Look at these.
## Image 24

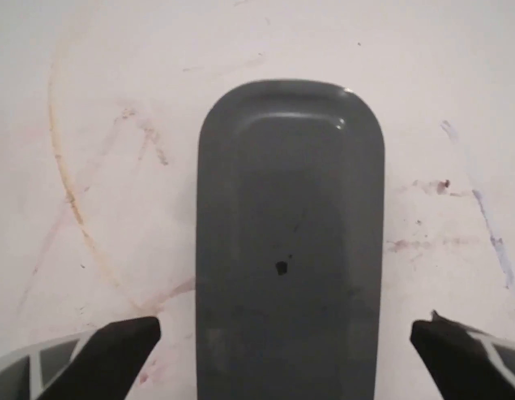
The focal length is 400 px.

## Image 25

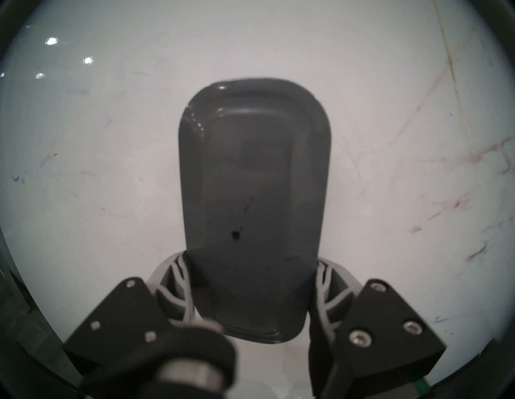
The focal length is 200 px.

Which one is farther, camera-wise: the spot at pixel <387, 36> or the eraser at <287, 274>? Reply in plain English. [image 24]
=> The spot at pixel <387, 36>, by depth.
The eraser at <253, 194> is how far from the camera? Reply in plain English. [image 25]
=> Roughly 2.9 in from the viewpoint.
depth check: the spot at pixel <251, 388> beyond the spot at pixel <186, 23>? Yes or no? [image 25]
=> yes
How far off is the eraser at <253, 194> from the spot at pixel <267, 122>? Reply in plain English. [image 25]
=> Just about 1.0 in.
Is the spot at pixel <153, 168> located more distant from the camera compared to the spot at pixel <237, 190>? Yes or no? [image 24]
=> yes
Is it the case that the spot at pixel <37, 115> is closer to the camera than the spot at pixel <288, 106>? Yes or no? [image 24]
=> no
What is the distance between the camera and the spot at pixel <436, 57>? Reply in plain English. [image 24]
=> That's 5.6 in.
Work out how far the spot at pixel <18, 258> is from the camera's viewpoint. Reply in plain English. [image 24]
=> The spot at pixel <18, 258> sits about 5.6 in away.
